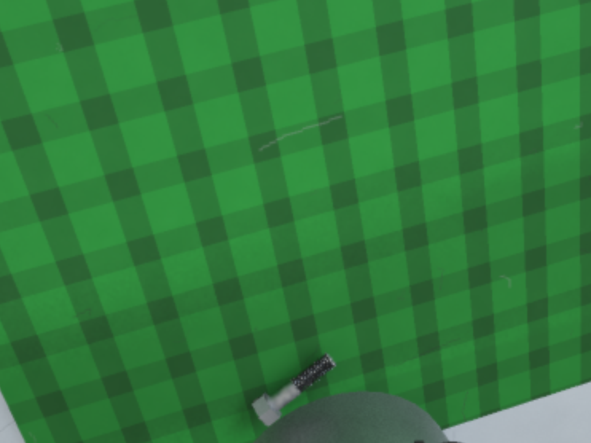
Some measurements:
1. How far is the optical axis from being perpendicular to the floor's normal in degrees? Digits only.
65
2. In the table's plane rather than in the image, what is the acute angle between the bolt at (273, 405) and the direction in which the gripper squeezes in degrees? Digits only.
37
